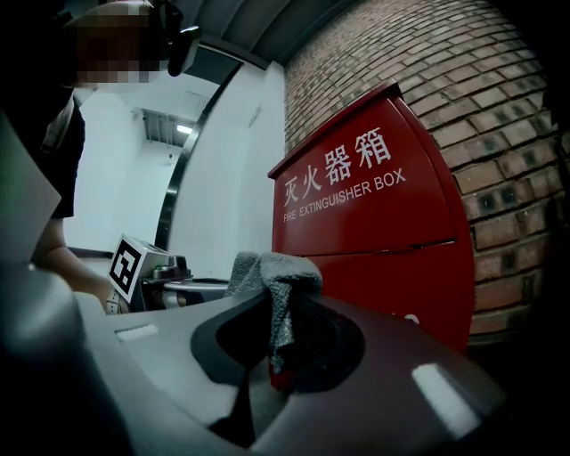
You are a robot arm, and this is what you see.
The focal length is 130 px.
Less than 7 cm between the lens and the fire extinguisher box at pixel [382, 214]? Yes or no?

no

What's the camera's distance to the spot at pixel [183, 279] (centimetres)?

roughly 15.6 cm

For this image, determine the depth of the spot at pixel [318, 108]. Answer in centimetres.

roughly 55.3 cm

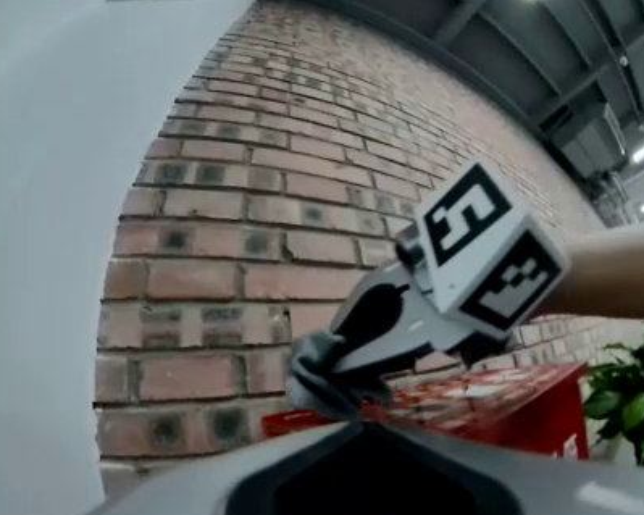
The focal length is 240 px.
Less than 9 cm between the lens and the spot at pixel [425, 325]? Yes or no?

no

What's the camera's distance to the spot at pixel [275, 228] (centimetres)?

roughly 37.2 cm

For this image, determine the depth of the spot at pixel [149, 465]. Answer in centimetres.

roughly 18.0 cm

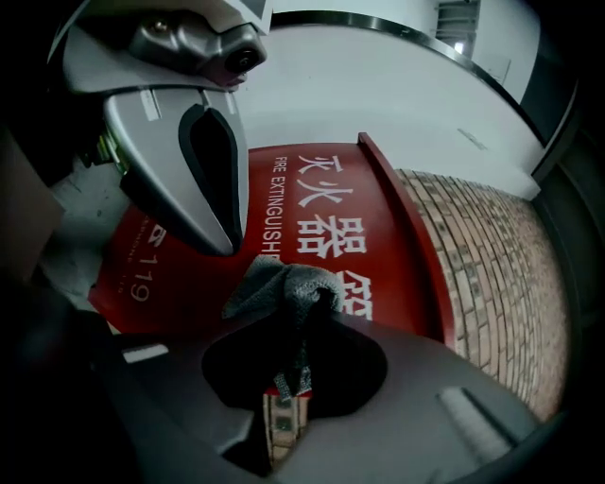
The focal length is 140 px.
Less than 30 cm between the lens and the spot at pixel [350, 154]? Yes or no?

yes

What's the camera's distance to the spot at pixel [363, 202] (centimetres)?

roughly 15.5 cm

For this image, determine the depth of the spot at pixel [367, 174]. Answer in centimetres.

roughly 18.0 cm

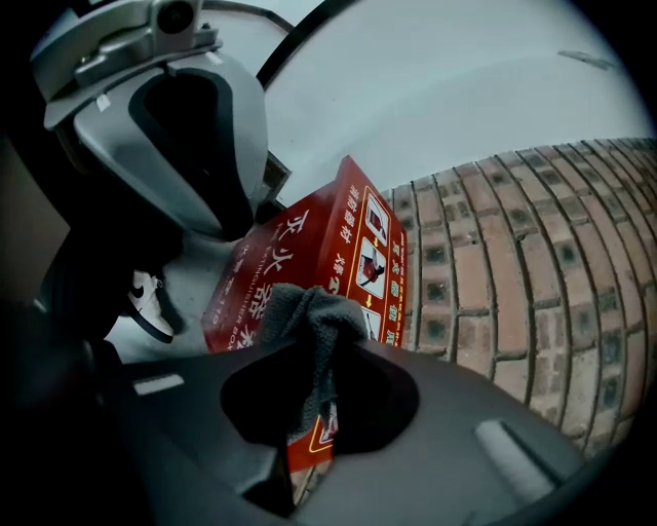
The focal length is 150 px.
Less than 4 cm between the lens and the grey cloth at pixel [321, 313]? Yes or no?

no

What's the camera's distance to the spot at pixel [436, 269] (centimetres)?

roughly 24.3 cm

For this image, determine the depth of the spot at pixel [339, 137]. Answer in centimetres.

roughly 46.2 cm

